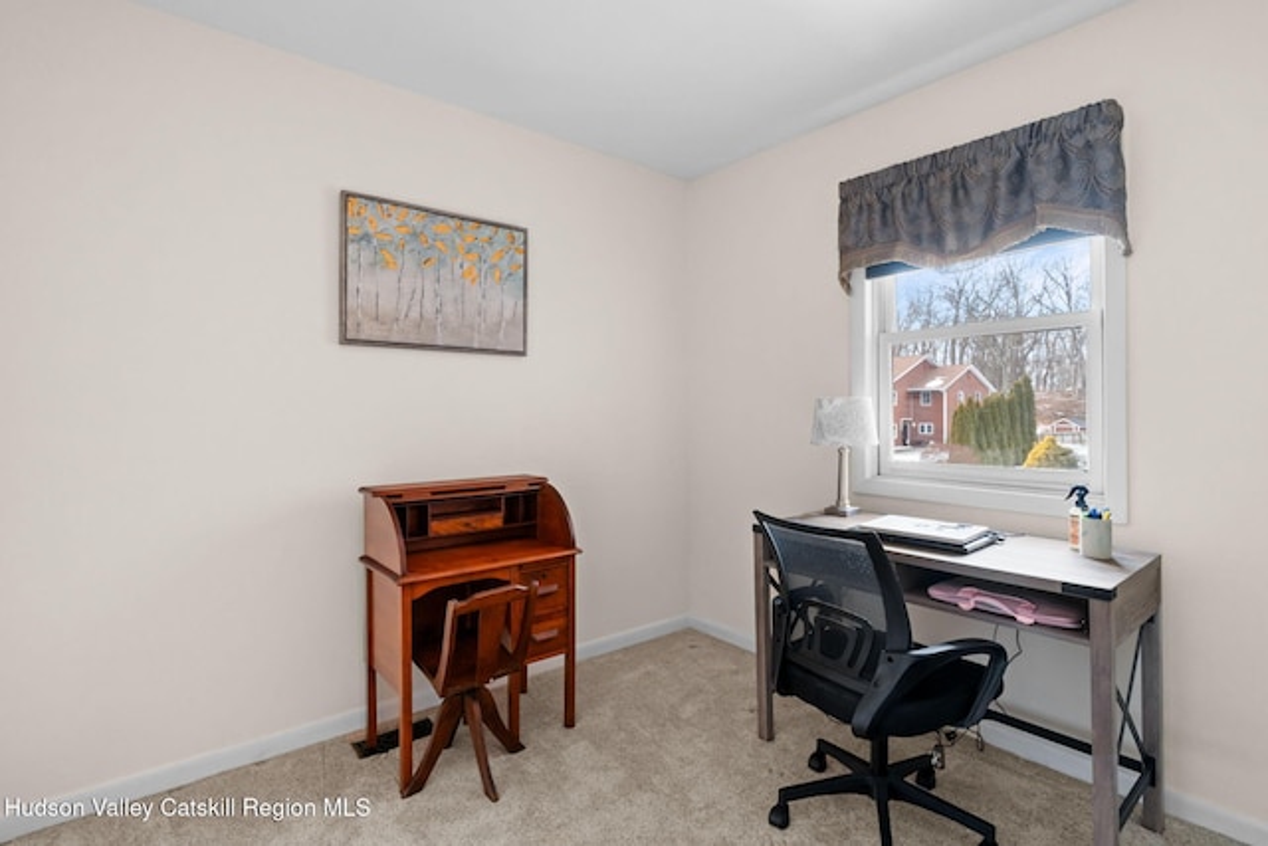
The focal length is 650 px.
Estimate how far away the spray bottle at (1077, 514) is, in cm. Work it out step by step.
Endpoints: (1078, 484), (1074, 550)
Actual size ≈ 20.9 cm
Size in pixels = sqrt((1078 - 1074)^2 + (550 - 484)^2) = 66 px
Distance = focal length * actual size / size in pixels = 650 * 20.9 / 66 = 205.8 cm
